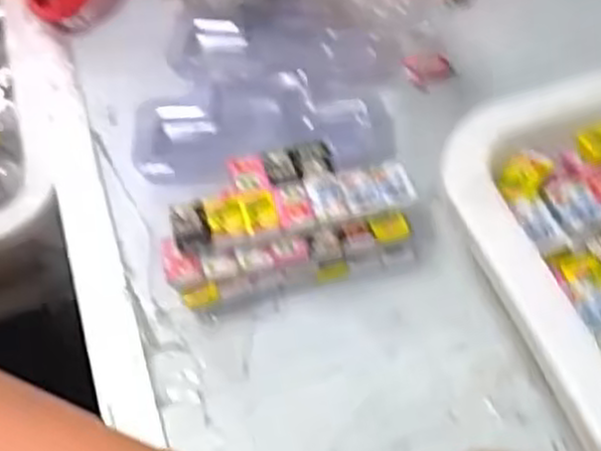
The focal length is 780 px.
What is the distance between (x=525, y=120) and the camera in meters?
0.364

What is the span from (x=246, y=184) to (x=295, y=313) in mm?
68

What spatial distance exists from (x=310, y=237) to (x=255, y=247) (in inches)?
1.04

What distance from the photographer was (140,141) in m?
0.448

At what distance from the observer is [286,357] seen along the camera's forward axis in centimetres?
37.2

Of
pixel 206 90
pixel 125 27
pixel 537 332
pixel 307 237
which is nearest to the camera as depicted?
pixel 537 332

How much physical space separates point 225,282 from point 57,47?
23.8 centimetres

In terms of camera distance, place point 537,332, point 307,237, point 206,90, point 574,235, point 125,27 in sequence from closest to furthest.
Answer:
point 537,332, point 574,235, point 307,237, point 206,90, point 125,27

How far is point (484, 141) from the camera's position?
1.160 ft

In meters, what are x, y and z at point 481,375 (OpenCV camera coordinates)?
(0.083, 0.069, 0.363)

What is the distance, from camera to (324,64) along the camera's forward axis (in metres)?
0.475

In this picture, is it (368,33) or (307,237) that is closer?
(307,237)

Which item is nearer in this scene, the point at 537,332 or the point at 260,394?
the point at 537,332

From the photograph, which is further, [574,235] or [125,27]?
[125,27]

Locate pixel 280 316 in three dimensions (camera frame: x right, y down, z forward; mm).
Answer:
(-10, 45, 385)

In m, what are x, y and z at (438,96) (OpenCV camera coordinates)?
(0.082, -0.077, 0.469)

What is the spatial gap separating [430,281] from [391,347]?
41 mm

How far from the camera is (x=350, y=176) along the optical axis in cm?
38.7

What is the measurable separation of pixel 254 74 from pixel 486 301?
0.197 meters

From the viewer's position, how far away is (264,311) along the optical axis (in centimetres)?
38.8

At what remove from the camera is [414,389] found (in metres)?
0.360

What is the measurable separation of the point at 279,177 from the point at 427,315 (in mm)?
99

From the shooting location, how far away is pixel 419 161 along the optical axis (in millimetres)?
436
